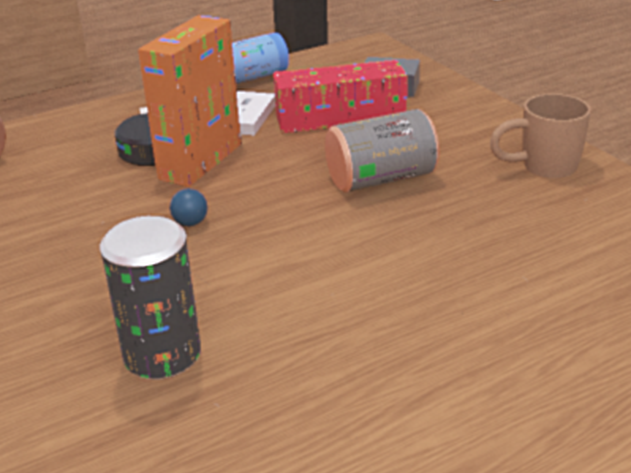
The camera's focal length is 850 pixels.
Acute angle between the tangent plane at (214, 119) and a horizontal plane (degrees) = 90 degrees
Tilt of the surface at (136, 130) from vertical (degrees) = 90 degrees
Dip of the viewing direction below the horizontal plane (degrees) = 34 degrees
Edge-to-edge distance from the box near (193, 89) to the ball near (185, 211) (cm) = 5.7 cm
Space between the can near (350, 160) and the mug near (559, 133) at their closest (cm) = 5.9 cm
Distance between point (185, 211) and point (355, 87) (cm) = 30.1 cm
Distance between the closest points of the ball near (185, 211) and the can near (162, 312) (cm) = 15.3 cm
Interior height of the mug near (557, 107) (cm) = 6.5 cm
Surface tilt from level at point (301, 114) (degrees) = 90 degrees
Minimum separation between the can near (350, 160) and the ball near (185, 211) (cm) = 14.7 cm
